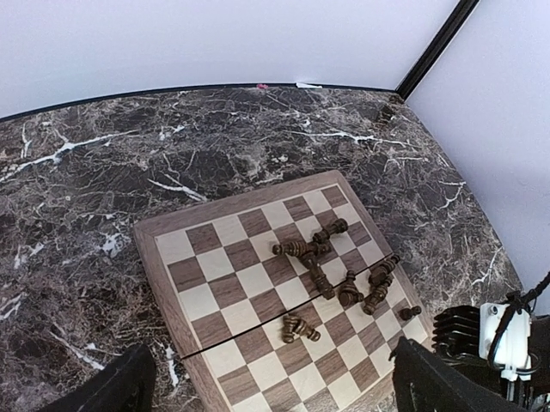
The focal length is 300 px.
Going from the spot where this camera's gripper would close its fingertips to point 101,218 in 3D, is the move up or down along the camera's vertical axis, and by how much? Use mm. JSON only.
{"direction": "up", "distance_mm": 41}

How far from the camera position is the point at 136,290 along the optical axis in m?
0.272

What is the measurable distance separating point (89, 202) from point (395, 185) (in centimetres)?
46.9

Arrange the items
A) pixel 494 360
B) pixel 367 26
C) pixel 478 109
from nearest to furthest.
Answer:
pixel 494 360
pixel 367 26
pixel 478 109

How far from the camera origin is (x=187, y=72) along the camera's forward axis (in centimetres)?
45.5

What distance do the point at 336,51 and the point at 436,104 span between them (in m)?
0.345

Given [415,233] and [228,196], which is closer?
[228,196]

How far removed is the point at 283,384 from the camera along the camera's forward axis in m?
0.243

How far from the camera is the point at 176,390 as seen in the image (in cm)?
23.3

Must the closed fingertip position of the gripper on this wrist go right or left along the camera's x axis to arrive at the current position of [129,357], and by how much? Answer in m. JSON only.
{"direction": "left", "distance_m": 0.047}

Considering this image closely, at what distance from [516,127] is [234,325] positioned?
0.711 m

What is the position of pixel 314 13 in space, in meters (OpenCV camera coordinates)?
(0.083, -0.344, 0.441)

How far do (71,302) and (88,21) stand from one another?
0.358 metres

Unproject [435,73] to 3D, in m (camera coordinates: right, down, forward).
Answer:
(0.456, -0.364, 0.655)

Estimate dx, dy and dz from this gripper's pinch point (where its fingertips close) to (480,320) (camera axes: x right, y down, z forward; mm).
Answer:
(131, 17, 49)

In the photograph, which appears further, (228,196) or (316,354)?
(228,196)

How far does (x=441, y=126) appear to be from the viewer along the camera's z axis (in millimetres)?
681

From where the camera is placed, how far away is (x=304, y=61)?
54.0cm

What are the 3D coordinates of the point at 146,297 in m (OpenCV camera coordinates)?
(-0.122, 0.091, 0.272)

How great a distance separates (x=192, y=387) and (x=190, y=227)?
0.538 ft

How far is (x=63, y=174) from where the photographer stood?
308 mm

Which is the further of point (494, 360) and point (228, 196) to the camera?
point (228, 196)

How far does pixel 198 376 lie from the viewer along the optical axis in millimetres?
226

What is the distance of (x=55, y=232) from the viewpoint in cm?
27.0

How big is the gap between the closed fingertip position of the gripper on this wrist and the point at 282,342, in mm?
189

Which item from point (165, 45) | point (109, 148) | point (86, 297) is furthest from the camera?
point (165, 45)

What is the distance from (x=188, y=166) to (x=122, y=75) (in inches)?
8.09
